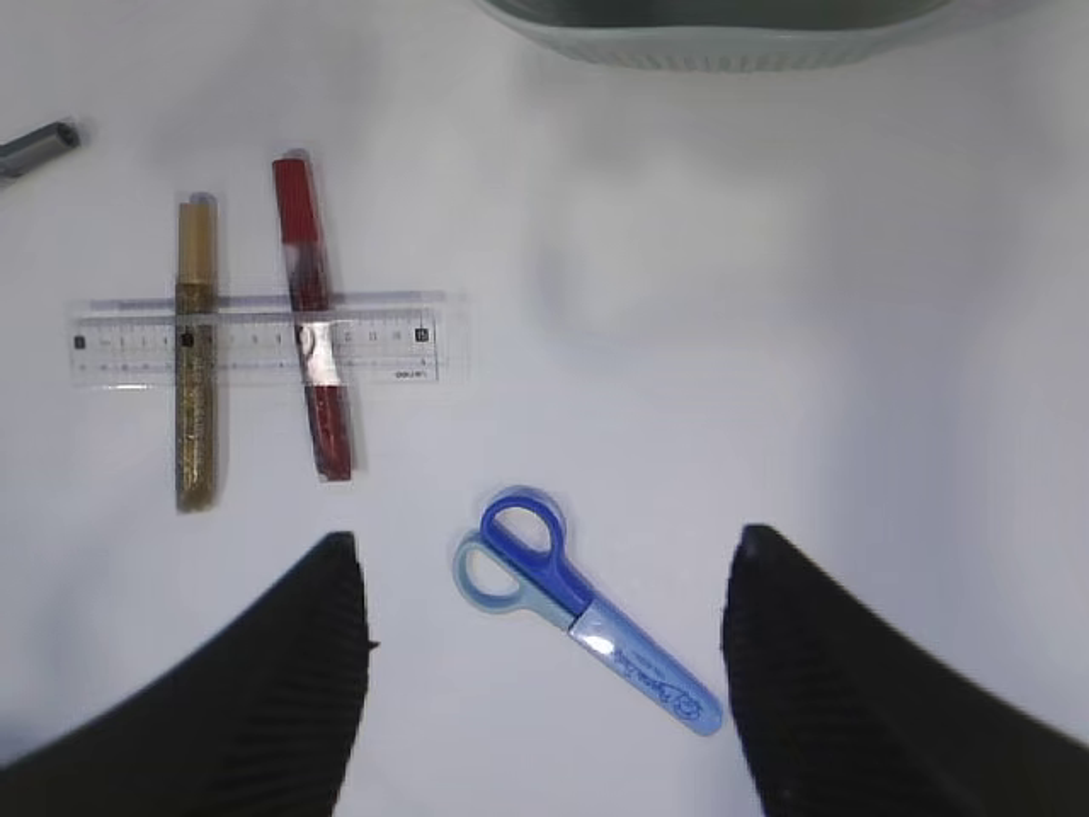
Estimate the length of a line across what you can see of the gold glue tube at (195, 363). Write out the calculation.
Physical span: about 13.3 cm
Edge pixels: (194, 509), (197, 195)
Apparent span = sqrt((197 - 194)^2 + (509 - 195)^2) = 314 px
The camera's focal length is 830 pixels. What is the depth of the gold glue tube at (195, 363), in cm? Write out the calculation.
Depth = focal length * physical span / apparent span = 830 * 13.3 / 314 = 35.2 cm
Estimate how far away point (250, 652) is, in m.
0.084
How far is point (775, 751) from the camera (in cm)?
9.9
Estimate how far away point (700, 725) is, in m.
0.328
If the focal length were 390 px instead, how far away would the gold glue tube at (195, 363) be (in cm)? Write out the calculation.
Depth = focal length * physical span / apparent span = 390 * 13.3 / 314 = 16.5 cm
